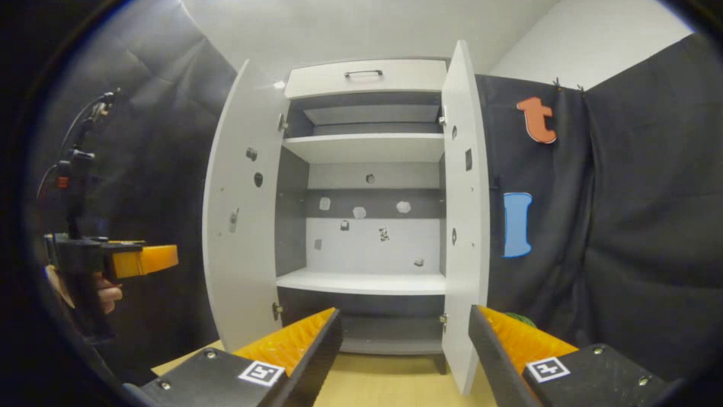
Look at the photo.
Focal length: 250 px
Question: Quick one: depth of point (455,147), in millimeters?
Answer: 495 mm.

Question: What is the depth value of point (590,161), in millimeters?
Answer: It's 722 mm away.

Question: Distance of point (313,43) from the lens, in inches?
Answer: Estimated at 66.9 in.

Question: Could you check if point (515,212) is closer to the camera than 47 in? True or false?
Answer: True.

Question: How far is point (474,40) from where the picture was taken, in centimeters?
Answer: Depth: 152.1 cm.

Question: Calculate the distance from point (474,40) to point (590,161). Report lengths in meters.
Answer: My estimate is 1.638 m.

